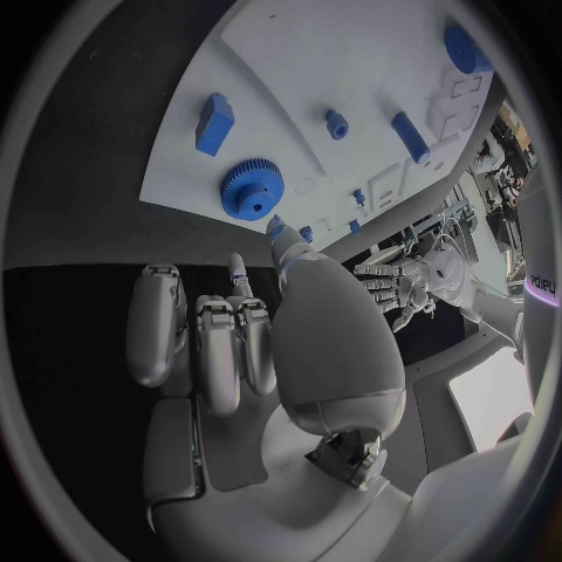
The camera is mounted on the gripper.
As far as I can tell, point [148, 160] is 76 mm from the camera.
The distance from the camera to point [280, 130] comes out to 97 mm.
In this image, the depth of point [192, 141] is roughly 80 mm.
Straight-line distance, point [148, 160] to point [231, 204]: 77 mm.
The distance between the lens and point [384, 148] is 118 mm.
Checking point [246, 221] against point [240, 197], the farther from the camera turns out to be point [246, 221].
Point [231, 204] appears at a camera distance of 134 mm.
A straight line from point [246, 221] to point [240, 197] would be 60 mm long.
